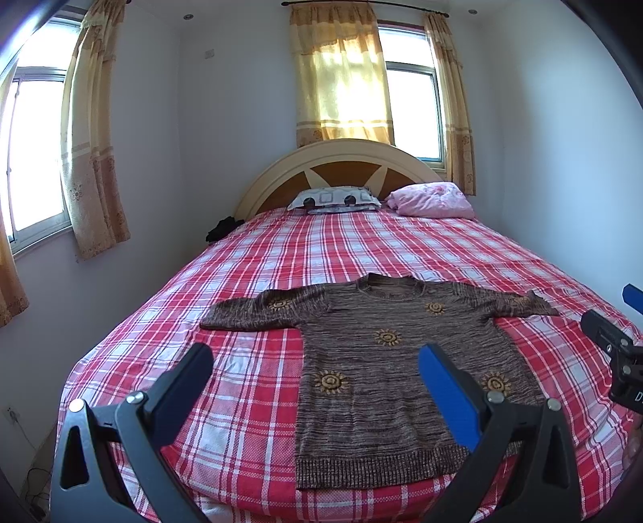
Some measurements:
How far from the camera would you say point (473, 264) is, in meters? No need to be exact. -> Point (473, 264) is at a depth of 0.72 m.
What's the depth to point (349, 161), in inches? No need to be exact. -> Measured from the camera, point (349, 161) is 70 in away.
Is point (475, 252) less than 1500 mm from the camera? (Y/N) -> Y
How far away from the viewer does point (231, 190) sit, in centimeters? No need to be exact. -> The range from the camera to point (231, 190) is 197 cm.
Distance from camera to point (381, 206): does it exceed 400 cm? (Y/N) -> N
